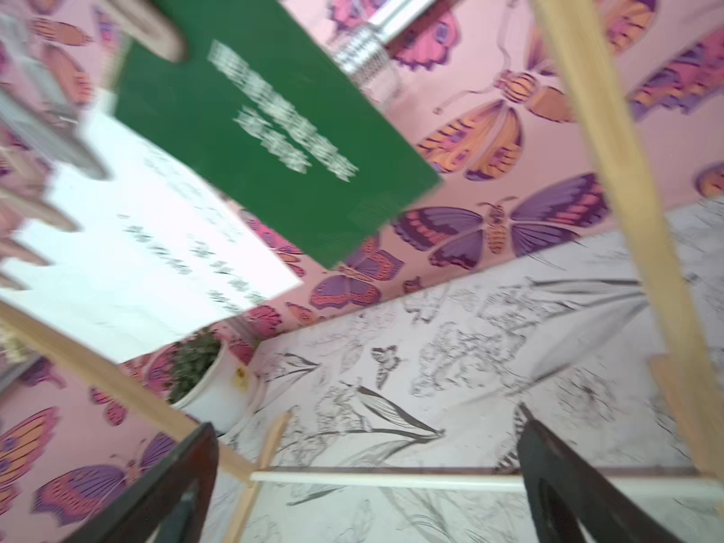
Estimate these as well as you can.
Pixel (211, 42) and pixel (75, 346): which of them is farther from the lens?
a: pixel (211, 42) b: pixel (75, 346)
b: pixel (75, 346)
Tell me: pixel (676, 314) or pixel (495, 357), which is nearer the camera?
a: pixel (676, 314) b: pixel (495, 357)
a: pixel (676, 314)
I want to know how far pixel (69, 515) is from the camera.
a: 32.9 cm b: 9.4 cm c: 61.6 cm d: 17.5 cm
c: 61.6 cm
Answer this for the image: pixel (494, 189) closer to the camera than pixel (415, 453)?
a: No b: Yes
a: No
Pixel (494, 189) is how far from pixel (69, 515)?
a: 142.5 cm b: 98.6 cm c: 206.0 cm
b: 98.6 cm
